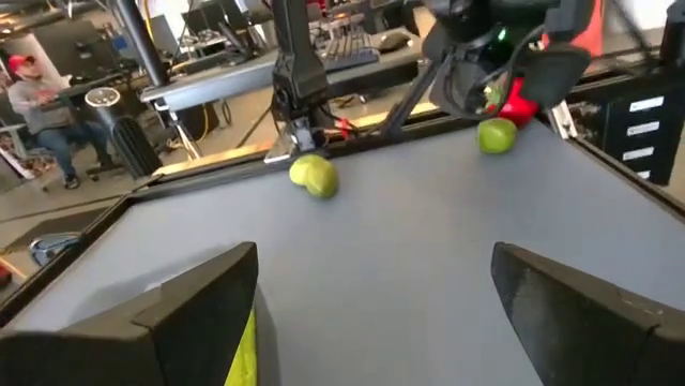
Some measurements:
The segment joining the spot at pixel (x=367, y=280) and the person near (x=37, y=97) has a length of 187 in.
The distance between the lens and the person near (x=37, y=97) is 142 in.
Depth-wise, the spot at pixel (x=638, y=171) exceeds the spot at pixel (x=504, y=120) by 4 in.
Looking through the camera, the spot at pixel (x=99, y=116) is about 54 in away.
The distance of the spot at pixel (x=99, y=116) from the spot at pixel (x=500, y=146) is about 60 in.
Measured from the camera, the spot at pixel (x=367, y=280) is 13 in away.
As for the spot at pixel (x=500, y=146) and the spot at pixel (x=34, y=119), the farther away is the spot at pixel (x=34, y=119).
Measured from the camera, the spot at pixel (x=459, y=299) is 11 in away.
